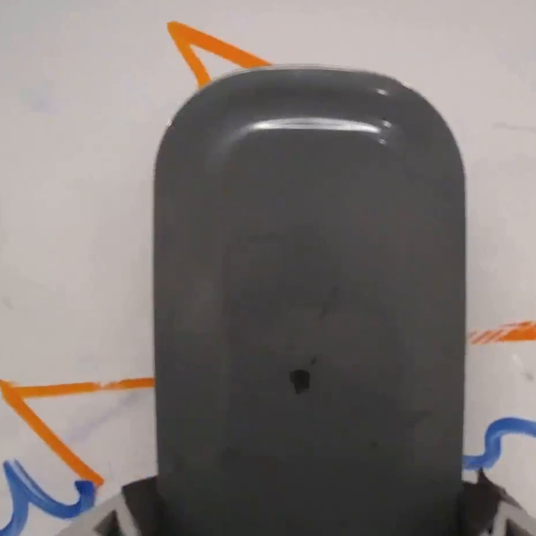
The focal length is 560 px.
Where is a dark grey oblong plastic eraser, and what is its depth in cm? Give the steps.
Location: (309, 191)
Endpoints: (155, 384), (463, 384)
Apparent span = 463 - 155 = 308 px
Physical span ≈ 5.8 cm
Depth = focal length × physical span / apparent span = 560 × 5.8 / 308 = 10.5 cm
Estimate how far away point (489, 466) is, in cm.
13.0
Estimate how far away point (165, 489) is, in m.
0.11
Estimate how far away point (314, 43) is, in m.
0.12
